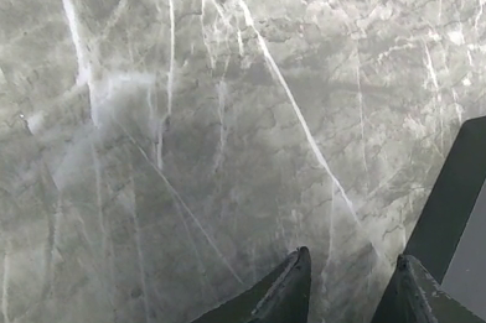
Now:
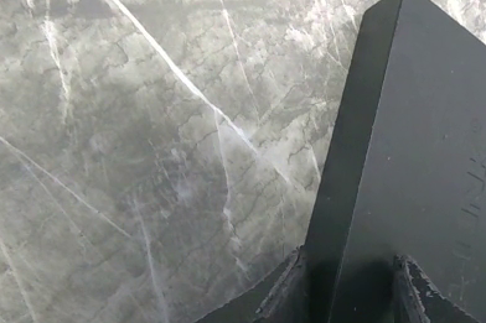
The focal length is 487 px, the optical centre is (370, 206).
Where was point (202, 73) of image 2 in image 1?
[331, 146]
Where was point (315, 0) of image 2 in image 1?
[433, 95]
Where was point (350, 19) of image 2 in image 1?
[457, 116]
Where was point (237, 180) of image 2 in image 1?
[338, 247]
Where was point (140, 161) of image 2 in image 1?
[265, 216]
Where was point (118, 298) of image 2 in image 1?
out of view
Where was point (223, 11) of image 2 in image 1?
[358, 94]
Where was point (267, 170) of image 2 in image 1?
[364, 242]
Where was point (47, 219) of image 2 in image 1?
[181, 255]
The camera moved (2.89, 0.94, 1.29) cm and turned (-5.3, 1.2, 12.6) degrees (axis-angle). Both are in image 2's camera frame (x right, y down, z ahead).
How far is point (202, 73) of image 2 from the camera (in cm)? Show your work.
In image 1: (331, 146)
Lens distortion: small
With the camera's turn undone = (331, 146) rotated by (5.3, -1.2, -12.6) degrees = (303, 111)
Parallax in x = 303 − 202 = 101 px
Pixels from centre = 303 − 370 = -67 px
Depth = (focal length × move right − pixels from centre × move ahead) / parallax = (487 × 2.89 − (-67) × 1.29) / 101 = (1407.43 − (-86.43)) / 101 = 1493.86 / 101 = 14.8 cm
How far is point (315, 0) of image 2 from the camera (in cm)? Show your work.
In image 1: (433, 95)
Lens distortion: small
With the camera's turn undone = (433, 95) rotated by (5.3, -1.2, -12.6) degrees = (393, 37)
Parallax in x = 393 − 315 = 78 px
Pixels from centre = 393 − 370 = 23 px
Depth = (focal length × move right − pixels from centre × move ahead) / parallax = (487 × 2.89 − 23 × 1.29) / 78 = (1407.43 − 29.67) / 78 = 1377.76 / 78 = 17.7 cm
